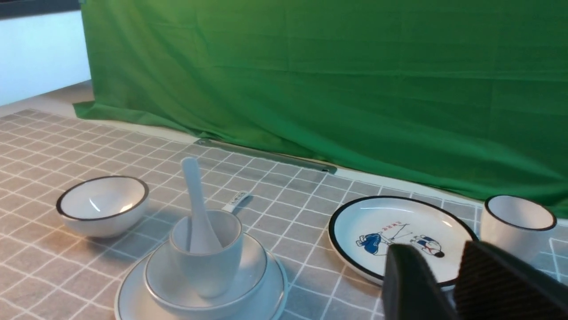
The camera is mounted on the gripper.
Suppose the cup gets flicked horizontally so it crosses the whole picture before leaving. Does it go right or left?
Left.
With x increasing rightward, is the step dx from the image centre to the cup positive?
Yes.
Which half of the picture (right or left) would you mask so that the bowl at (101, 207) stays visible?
Right.
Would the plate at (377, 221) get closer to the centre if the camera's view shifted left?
No.
